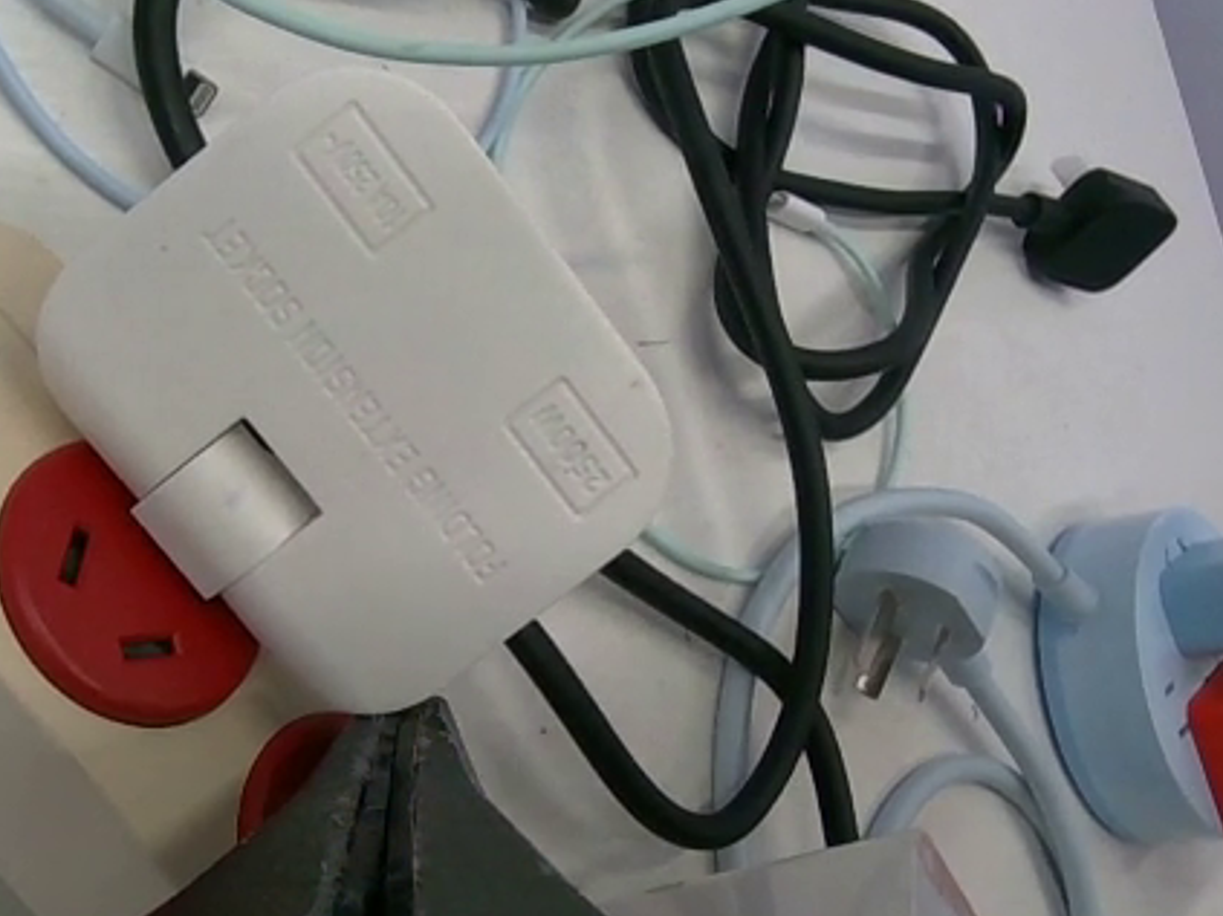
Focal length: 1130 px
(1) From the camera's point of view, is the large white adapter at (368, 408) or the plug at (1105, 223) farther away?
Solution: the plug
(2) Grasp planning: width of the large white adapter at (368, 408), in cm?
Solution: roughly 5.4 centimetres
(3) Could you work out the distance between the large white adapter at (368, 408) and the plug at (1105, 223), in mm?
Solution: roughly 324 millimetres
